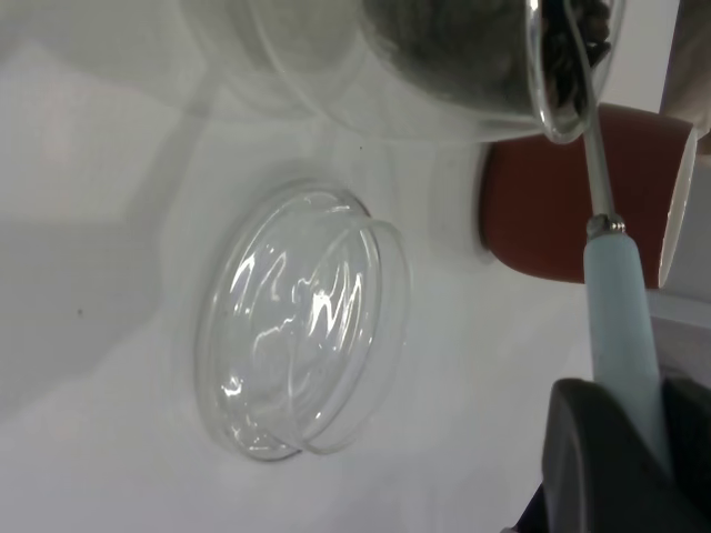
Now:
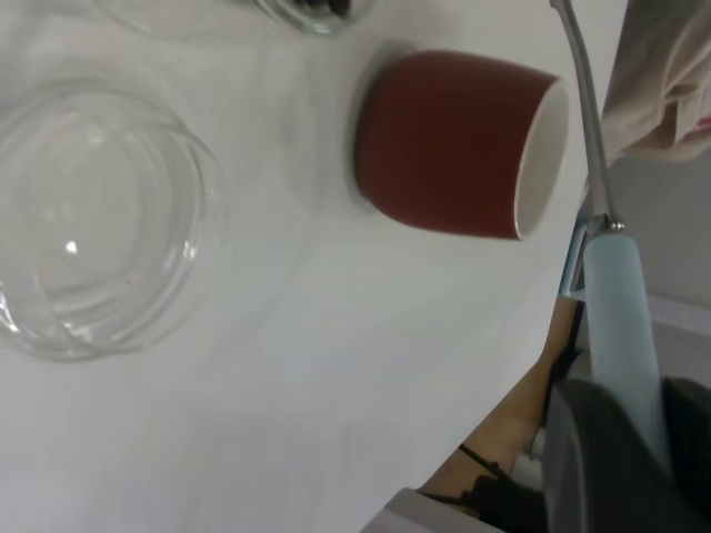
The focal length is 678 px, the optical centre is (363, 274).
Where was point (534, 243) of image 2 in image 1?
hidden
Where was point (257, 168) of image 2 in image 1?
[409, 237]
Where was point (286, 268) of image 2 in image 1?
[425, 329]
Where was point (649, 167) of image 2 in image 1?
hidden
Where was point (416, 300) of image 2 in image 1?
[517, 340]
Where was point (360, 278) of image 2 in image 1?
[478, 327]
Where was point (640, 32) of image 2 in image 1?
[683, 44]
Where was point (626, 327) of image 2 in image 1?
moved
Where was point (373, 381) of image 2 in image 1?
[484, 426]
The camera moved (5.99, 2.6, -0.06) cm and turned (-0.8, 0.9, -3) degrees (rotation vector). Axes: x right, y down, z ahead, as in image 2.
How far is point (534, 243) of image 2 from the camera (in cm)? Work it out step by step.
Match in image 1: hidden, so can't triangulate
Estimated depth ≈ 72.6 cm
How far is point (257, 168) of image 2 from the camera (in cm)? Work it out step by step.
Match in image 1: (409, 237)
Lens distortion: small
Corrected for the turn = (409, 237) rotated by (0.8, -0.9, 3) degrees = (400, 230)
Shift in x = 400 - 257 = 143 px
Pixels from centre = 400 - 363 = 37 px
Depth = (focal length · move right - pixels from centre · move ahead) / shift = (678 · 5.99 - 37 · (-0.06)) / 143 = (4061.22 - (-2.22)) / 143 = 4063.44 / 143 = 28.4 cm
